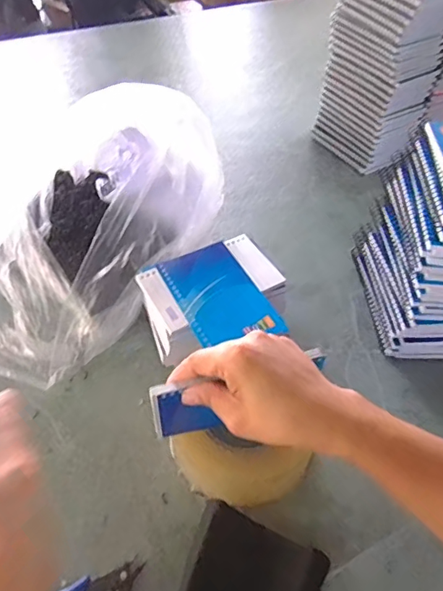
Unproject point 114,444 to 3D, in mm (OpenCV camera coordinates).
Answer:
(-99, 136, 464)

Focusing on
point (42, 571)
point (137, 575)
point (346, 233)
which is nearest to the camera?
point (42, 571)

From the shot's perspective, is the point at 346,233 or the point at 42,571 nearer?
the point at 42,571

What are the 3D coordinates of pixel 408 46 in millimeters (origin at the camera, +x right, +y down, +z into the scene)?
(233, -311, 584)

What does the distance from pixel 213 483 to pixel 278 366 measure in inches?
6.87

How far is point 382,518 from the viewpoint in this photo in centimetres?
43.1

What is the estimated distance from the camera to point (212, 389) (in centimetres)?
34.9

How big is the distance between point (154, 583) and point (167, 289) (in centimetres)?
24.3

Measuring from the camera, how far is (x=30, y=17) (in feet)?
7.03

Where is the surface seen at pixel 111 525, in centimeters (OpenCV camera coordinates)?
(-9.2, 18.9, 42.1)

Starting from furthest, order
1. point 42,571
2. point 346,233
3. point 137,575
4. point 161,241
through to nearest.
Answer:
point 346,233, point 161,241, point 137,575, point 42,571

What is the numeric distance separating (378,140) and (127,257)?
40.9cm

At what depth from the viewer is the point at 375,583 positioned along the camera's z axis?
0.40 m

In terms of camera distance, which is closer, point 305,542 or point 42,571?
point 42,571

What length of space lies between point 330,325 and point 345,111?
1.183ft

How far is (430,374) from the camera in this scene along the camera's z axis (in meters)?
0.51

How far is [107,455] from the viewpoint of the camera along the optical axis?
0.46m

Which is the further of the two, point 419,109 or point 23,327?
point 419,109

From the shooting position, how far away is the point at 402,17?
55.9 cm

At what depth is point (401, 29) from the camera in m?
0.57

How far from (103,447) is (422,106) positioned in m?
0.62

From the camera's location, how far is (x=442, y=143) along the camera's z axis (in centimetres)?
43.3

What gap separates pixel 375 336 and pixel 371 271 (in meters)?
0.07
